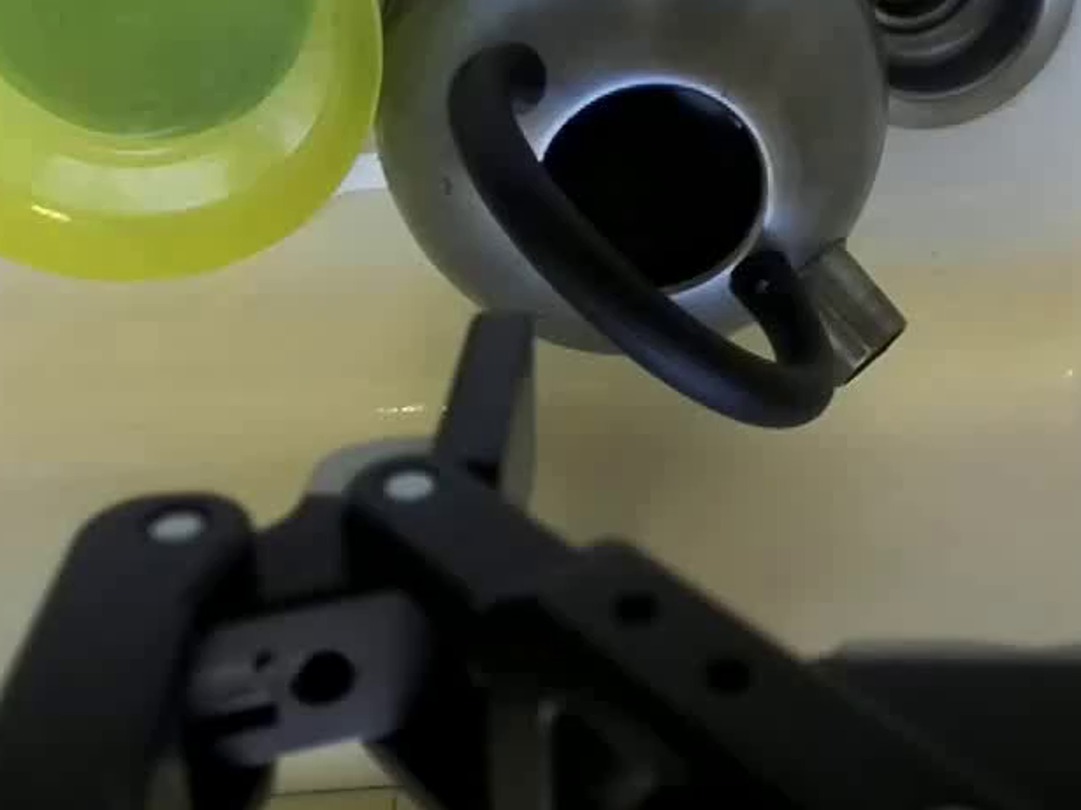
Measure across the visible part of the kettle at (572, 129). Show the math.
Physical size ≈ 17.4 cm
Edges: (380, 144), (885, 107)
Size in the image = √((885 - 380)² + (144 - 107)²) = 506 px
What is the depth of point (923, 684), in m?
0.09
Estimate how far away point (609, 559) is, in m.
0.10
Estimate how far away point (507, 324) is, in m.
0.15
